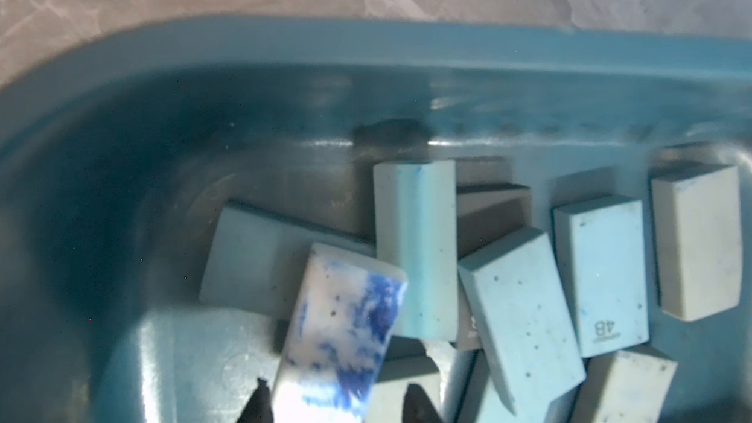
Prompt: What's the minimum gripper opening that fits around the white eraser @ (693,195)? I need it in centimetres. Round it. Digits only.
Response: 3

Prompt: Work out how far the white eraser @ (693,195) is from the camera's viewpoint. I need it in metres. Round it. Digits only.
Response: 0.13

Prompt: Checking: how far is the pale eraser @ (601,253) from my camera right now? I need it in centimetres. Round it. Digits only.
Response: 12

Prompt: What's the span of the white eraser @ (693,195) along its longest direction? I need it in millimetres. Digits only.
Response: 47

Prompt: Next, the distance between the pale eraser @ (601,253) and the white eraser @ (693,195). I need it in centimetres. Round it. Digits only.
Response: 4

